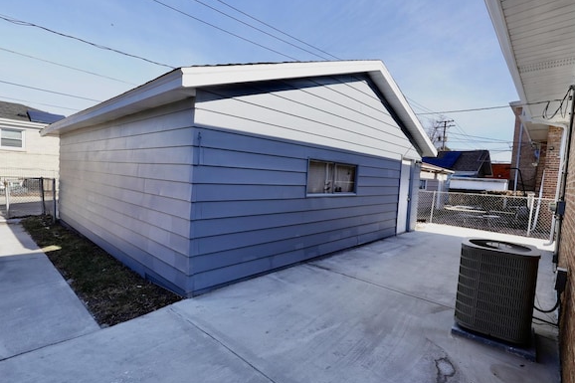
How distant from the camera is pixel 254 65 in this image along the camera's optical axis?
374 cm

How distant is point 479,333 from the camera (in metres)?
2.88

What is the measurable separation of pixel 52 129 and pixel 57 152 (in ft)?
36.7

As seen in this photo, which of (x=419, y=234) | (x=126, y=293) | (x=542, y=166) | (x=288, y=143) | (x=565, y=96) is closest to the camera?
(x=126, y=293)

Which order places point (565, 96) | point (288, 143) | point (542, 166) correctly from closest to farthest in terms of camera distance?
point (288, 143), point (565, 96), point (542, 166)

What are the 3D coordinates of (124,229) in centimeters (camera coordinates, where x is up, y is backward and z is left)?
(-66, -498, 286)

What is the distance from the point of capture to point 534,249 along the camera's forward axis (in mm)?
2791

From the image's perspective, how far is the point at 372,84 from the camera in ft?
21.7

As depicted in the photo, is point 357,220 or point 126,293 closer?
point 126,293

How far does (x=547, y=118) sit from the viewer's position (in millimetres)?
7636

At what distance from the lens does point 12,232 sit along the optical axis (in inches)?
281

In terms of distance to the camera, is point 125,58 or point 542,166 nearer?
point 125,58

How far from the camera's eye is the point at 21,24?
698 cm

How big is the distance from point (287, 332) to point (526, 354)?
2.20 metres

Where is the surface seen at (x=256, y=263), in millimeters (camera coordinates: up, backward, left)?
(-1104, -4394, 483)

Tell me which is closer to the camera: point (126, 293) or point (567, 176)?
point (126, 293)

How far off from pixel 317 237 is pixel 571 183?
12.7 feet

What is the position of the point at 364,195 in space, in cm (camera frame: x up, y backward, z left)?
(-9, -685, -185)

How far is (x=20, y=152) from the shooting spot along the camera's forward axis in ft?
48.9

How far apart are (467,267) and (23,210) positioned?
13.9 m

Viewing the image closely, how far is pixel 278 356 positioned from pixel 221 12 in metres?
10.8

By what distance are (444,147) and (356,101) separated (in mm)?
34709

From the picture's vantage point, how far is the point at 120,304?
347 centimetres
